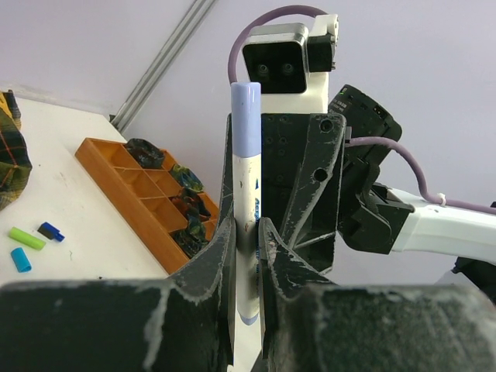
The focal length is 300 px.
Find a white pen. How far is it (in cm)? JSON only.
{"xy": [245, 93], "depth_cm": 12.0}
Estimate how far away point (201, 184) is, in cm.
78.3
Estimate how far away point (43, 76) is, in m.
0.628
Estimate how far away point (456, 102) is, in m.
0.640
